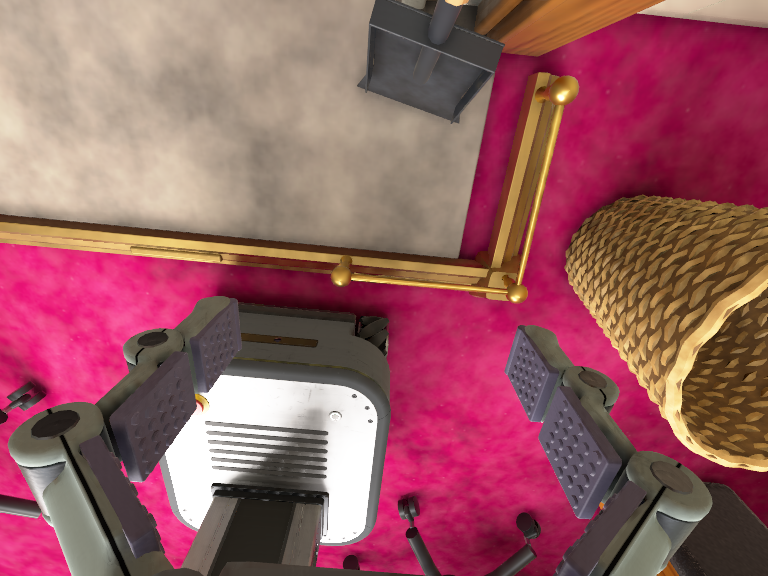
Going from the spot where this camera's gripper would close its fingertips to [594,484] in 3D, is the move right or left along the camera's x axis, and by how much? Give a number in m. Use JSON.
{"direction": "right", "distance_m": 0.054}

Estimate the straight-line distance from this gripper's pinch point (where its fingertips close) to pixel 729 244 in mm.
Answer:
469

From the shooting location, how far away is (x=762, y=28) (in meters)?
0.549

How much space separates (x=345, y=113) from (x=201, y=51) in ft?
0.791

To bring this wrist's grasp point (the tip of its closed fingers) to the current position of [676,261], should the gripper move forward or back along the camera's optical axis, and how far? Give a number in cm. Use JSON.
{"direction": "forward", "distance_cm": 29.4}

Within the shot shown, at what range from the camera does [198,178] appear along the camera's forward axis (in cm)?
64.1

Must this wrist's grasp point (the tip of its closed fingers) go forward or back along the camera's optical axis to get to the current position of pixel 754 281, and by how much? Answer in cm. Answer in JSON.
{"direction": "forward", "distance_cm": 19.6}

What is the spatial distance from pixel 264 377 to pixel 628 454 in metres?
0.538

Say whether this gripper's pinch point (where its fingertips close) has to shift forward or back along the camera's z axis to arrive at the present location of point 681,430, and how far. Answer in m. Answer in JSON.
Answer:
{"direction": "forward", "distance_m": 0.272}

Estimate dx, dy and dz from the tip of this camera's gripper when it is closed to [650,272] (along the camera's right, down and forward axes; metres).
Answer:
(0.350, -0.039, 0.318)

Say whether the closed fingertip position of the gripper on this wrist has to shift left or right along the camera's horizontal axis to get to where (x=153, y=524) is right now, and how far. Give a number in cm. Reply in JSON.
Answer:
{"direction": "left", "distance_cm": 3.8}

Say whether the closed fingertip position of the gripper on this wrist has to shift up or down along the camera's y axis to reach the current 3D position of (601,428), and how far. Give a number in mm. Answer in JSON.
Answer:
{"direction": "down", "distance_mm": 18}

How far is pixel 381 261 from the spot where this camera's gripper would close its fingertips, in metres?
0.546

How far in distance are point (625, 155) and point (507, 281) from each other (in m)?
0.306

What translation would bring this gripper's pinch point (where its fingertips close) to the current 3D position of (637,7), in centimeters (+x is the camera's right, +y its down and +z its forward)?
(23.7, -27.7, 18.6)

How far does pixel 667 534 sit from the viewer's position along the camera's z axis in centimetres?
7.4

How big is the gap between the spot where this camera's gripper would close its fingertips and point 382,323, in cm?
58.0

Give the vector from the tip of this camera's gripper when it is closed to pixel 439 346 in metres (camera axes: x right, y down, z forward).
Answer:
(0.132, 0.117, 0.677)

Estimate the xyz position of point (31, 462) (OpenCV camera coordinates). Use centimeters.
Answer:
(-6.9, 3.4, 6.8)

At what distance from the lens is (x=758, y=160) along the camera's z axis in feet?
2.069
